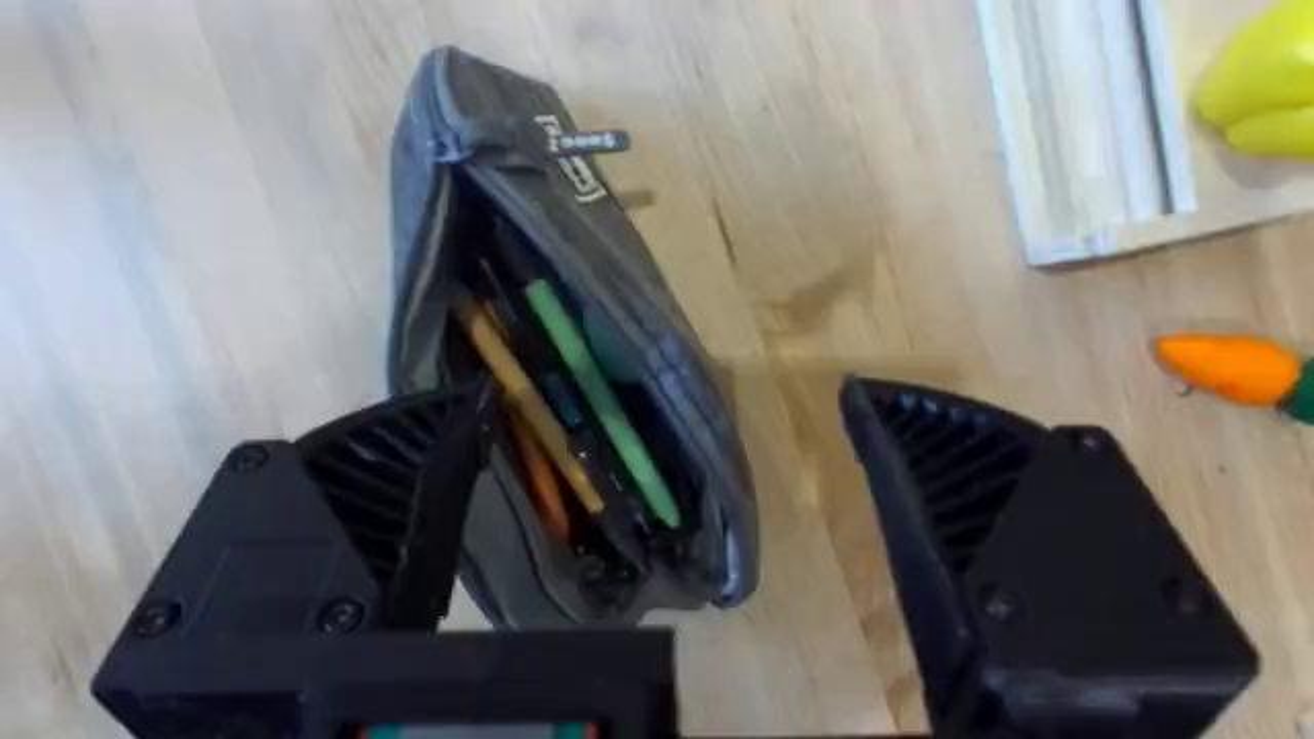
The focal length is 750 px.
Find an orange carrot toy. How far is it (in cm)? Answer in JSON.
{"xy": [1232, 370], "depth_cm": 31.3}
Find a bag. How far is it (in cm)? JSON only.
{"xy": [514, 308], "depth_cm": 29.0}
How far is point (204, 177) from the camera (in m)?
0.325
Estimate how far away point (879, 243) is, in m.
0.330
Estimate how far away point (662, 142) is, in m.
0.328
